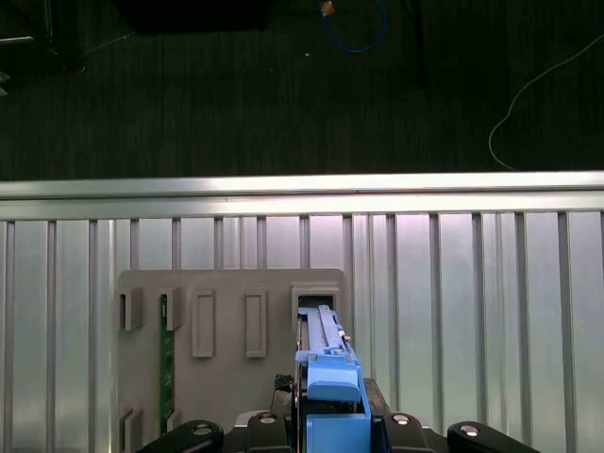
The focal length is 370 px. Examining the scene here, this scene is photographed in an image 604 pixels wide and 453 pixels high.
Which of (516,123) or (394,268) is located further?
(516,123)

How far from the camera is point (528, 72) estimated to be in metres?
1.178

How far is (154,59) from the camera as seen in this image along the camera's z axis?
1.178m

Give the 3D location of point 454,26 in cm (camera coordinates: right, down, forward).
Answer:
(48.6, -65.3, 118.1)

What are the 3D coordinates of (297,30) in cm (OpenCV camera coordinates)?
(-1.5, -63.7, 117.7)

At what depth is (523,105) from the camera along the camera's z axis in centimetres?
117.3

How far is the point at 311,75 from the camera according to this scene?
3.849 feet

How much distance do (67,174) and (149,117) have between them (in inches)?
12.51

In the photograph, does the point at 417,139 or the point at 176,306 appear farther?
the point at 417,139

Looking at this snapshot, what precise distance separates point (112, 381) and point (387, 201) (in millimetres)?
304

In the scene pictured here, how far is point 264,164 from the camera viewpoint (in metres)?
1.168

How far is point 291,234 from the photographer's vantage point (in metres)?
0.345

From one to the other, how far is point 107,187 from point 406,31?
1.145m

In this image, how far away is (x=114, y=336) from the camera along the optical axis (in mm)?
343

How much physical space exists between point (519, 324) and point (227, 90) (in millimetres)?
1079

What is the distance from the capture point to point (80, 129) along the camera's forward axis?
1176mm

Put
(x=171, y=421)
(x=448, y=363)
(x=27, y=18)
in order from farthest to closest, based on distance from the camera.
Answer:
(x=27, y=18), (x=448, y=363), (x=171, y=421)
